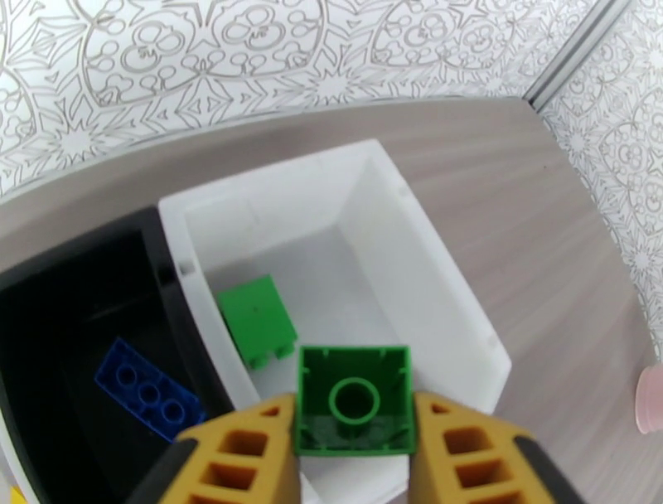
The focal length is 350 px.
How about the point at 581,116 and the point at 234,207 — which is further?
the point at 581,116

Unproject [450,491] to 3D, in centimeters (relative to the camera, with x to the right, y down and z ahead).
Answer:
(1.8, 4.4, 4.6)

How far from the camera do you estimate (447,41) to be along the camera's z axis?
11.71 inches

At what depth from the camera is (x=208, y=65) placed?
0.22 meters

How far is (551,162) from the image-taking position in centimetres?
37.9

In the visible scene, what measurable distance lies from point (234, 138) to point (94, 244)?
16.5cm

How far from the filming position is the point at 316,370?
0.10 m

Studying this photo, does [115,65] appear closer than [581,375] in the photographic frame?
Yes

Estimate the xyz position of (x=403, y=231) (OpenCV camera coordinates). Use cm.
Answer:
(3.0, -0.5, 18.1)

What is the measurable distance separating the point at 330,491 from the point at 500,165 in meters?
0.34

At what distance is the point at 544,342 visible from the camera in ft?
0.85

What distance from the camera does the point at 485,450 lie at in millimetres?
62

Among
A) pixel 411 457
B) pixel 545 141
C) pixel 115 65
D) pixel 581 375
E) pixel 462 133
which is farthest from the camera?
pixel 545 141

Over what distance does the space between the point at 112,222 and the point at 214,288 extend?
0.297ft

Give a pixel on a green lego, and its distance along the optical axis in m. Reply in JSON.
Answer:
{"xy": [355, 399], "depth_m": 0.093}

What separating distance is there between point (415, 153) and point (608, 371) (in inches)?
12.39

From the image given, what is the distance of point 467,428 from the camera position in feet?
0.22

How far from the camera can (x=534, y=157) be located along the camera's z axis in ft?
1.21
